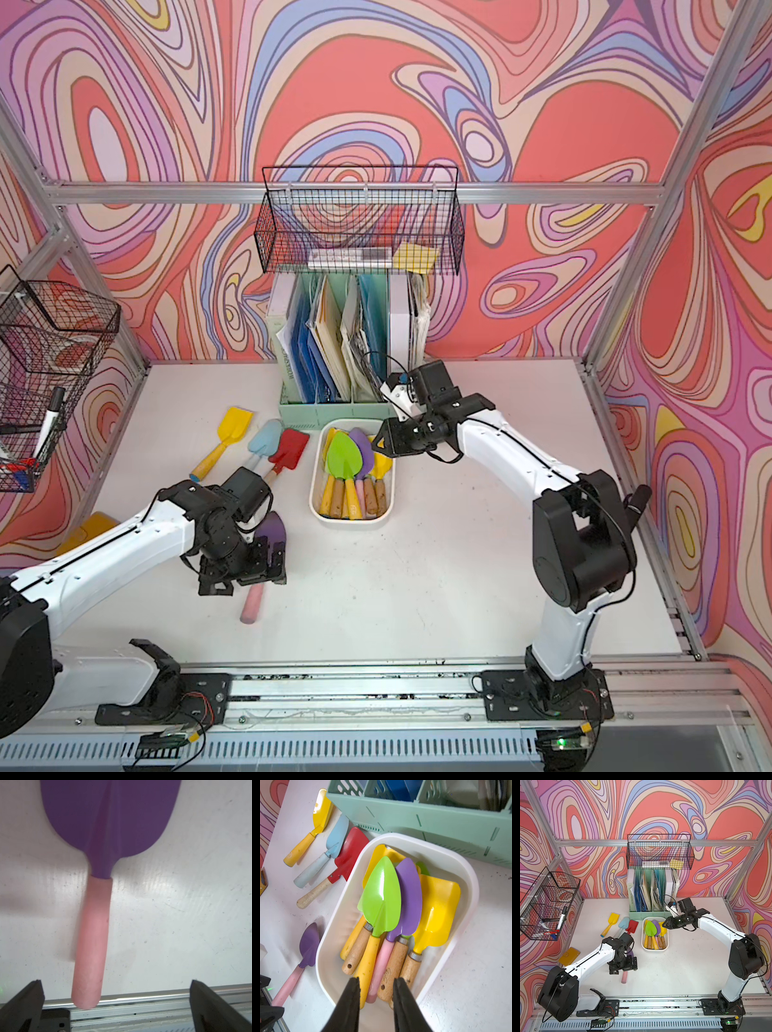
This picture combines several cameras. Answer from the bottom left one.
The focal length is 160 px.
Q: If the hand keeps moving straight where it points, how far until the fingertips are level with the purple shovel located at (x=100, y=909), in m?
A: 0.030 m.
